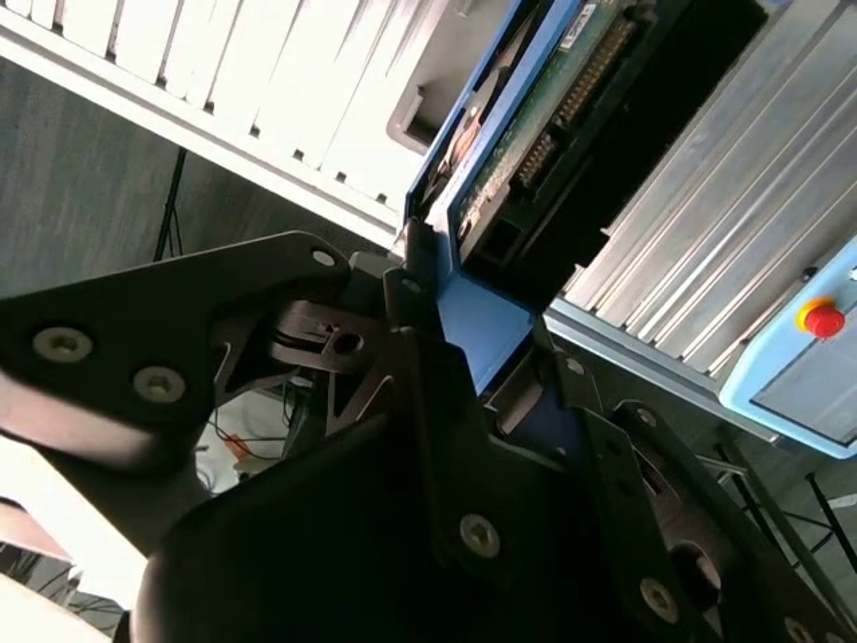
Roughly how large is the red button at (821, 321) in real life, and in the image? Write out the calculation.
Physical size ≈ 3.6 cm
Edge pixels: (808, 301), (831, 336)
Size in the image = √((831 - 808)² + (336 - 301)²) = 42 px
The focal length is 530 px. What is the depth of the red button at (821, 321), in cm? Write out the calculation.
Distance from the camera = focal length · physical size / size in the image = 530 · 3.6 / 42 = 45.4 cm
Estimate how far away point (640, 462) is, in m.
0.112
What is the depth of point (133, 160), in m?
1.210
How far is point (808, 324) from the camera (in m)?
0.476
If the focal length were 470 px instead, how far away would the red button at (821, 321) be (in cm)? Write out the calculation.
Distance from the camera = focal length · physical size / size in the image = 470 · 3.6 / 42 = 40.3 cm
